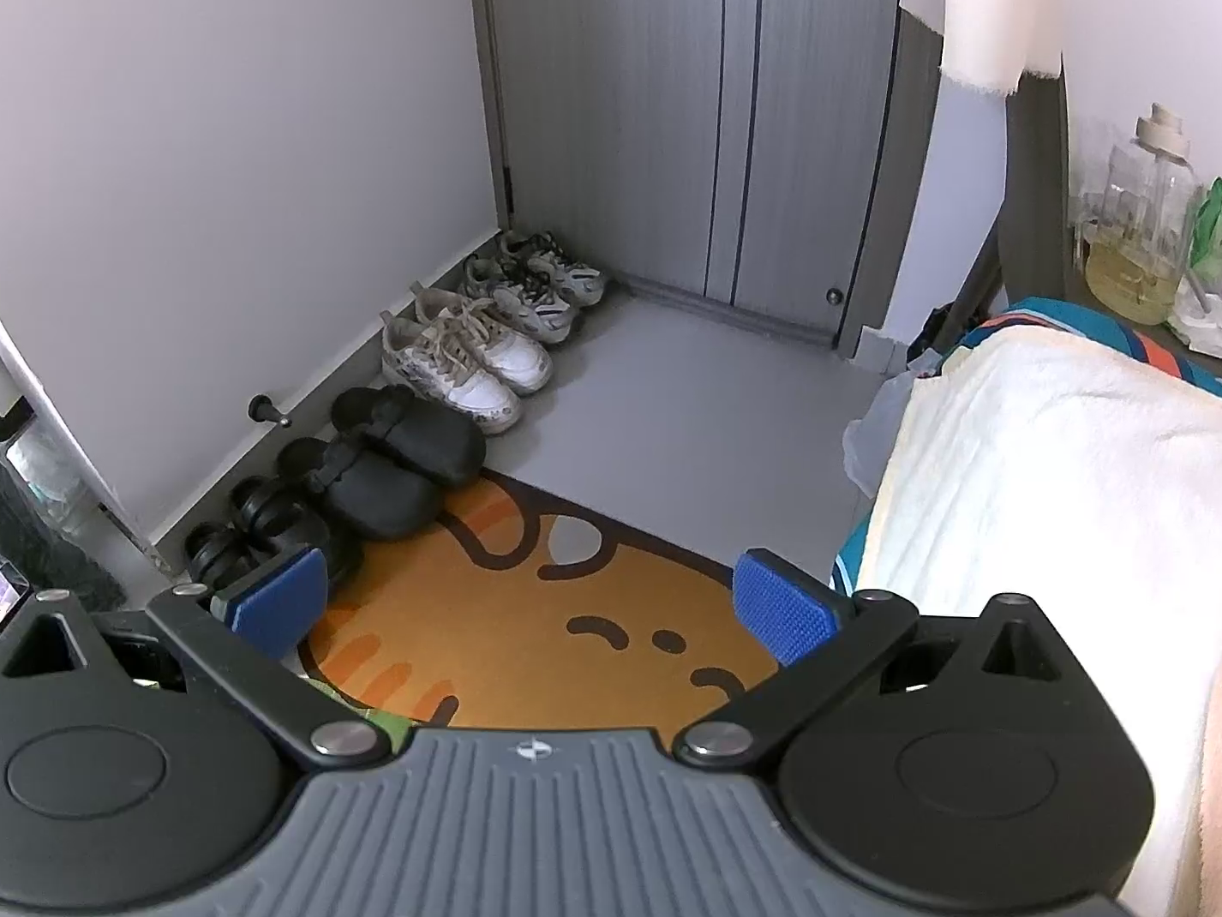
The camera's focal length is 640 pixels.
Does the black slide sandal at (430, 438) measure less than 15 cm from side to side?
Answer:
Yes
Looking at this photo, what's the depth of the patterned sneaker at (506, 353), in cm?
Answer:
Around 99.7 cm
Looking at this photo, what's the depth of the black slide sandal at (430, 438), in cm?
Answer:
Around 88.8 cm
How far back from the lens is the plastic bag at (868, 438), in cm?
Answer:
Around 82.3 cm
